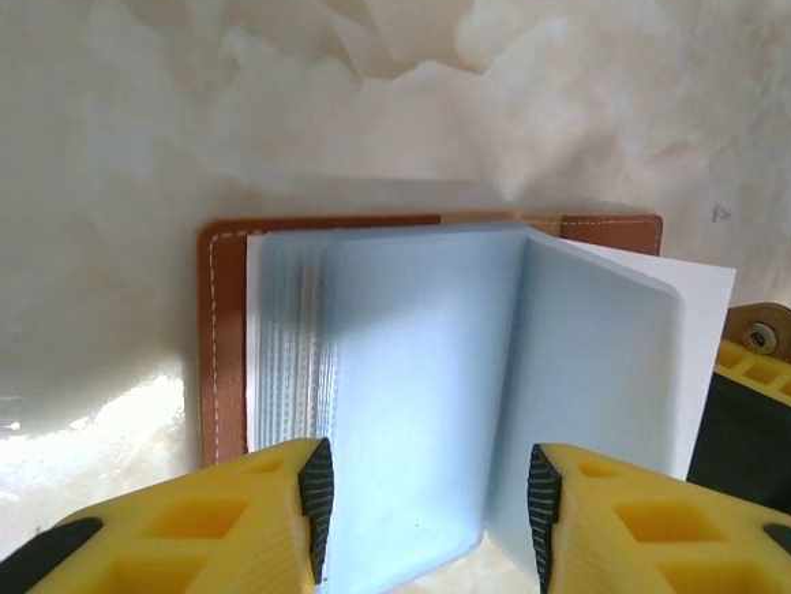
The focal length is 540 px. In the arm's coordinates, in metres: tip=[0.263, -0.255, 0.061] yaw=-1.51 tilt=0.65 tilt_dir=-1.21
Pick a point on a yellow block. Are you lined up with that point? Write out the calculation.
Yellow block: at (784, 391)
Where the gripper would land if it went straight down: (341, 388)
Offset right in the image ≈ 0.117 m
Offset up in the image ≈ -0.016 m
Image right, in the arm's axes = (cos(yaw), sin(yaw)) = (cos(-1.51), sin(-1.51)) = (0.061, -0.998)
Image up, in the arm's axes = (-sin(yaw), cos(yaw)) = (0.998, 0.061)
Move = offset right * image right + offset up * image up = 0.117 * (0.061, -0.998) + (-0.016) * (0.998, 0.061) = (-0.009, -0.118) m
New position = tip + move = (0.263, -0.255) + (-0.009, -0.118) = (0.254, -0.373) m
Length of the move = sqrt((-0.009)^2 + (-0.118)^2) = 0.118 m
Lined up (within 0.02 m)? 0.118 >= 0.02, so no
